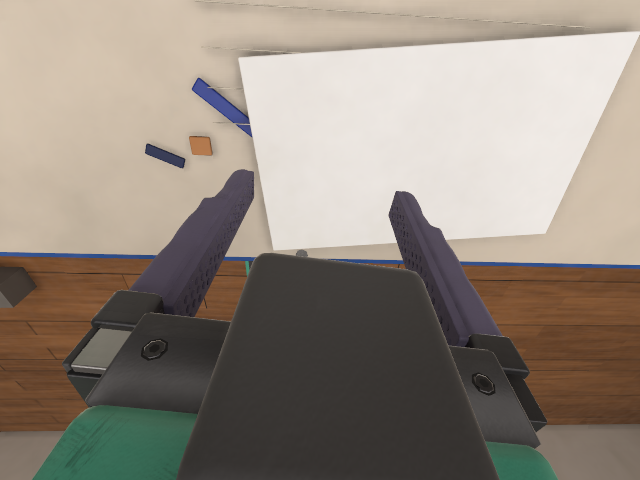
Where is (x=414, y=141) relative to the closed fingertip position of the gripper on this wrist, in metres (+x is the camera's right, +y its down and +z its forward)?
(0.109, -0.089, 0.167)

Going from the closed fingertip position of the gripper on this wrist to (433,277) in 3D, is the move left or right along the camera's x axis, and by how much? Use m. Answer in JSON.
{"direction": "right", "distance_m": 0.039}

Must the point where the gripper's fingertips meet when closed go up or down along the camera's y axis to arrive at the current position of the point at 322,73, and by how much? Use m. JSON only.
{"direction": "up", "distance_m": 0.144}

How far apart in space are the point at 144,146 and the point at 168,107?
59 millimetres

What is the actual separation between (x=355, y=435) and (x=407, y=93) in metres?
0.339

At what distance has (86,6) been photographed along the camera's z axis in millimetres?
265

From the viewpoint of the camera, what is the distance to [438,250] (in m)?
0.116

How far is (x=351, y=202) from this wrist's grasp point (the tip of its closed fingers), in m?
0.214

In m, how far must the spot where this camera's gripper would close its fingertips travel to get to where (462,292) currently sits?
0.095

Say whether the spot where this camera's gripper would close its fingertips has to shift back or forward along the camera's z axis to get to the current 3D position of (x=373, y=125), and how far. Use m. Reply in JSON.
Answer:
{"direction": "forward", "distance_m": 0.155}

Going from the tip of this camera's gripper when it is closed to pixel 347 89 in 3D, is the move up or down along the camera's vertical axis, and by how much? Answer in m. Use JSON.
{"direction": "up", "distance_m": 0.132}

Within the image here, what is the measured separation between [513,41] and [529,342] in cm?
210.6

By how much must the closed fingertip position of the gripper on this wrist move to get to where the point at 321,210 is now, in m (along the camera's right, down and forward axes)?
(0.000, -0.013, 0.214)

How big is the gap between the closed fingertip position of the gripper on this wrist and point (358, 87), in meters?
0.192

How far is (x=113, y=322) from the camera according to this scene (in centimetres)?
6.8

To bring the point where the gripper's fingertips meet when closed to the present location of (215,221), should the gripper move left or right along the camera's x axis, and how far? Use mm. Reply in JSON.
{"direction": "left", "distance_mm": 44}

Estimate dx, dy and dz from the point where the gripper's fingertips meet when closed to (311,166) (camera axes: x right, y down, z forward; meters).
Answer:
(-0.013, -0.063, 0.180)

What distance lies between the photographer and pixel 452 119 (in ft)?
1.051

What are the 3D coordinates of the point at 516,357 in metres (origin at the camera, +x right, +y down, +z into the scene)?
(0.053, 0.032, 0.076)

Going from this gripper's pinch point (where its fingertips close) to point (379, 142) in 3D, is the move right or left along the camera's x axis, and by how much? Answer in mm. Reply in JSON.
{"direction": "right", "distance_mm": 67}
